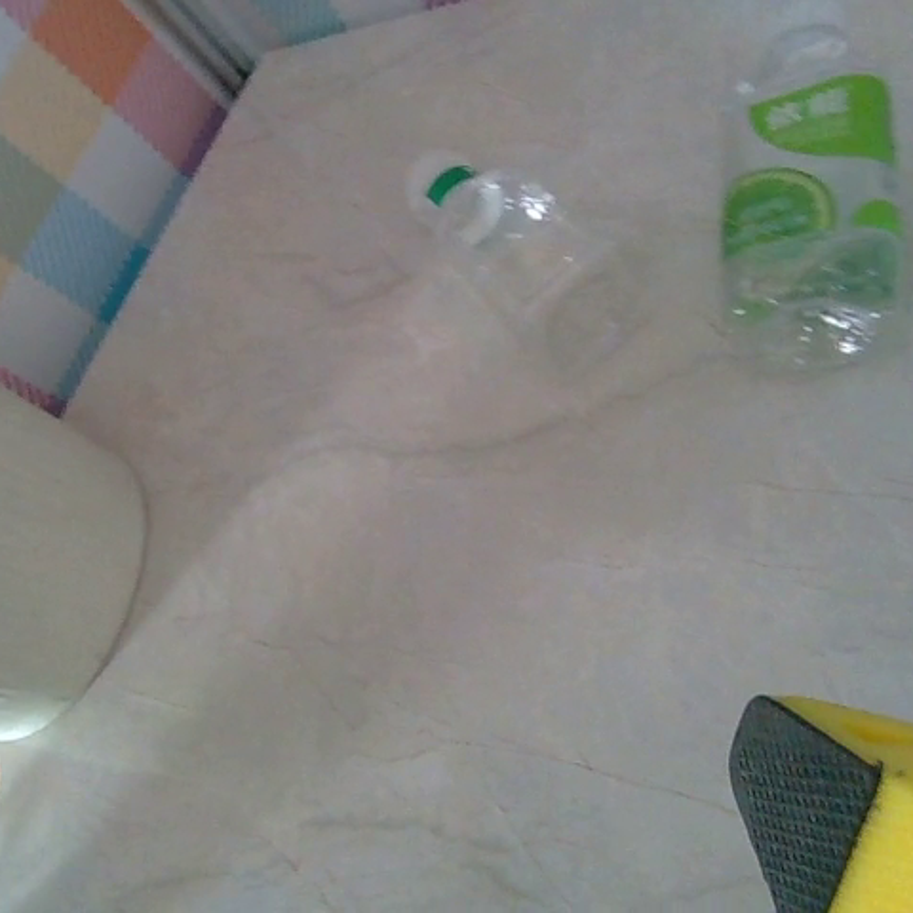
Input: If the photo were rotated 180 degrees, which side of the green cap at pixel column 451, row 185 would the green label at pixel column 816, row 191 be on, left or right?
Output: left
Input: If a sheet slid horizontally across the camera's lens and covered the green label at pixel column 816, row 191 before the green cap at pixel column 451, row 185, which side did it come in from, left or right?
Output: right
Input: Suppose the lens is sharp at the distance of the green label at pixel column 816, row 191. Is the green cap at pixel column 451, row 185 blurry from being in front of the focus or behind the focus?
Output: behind the focus
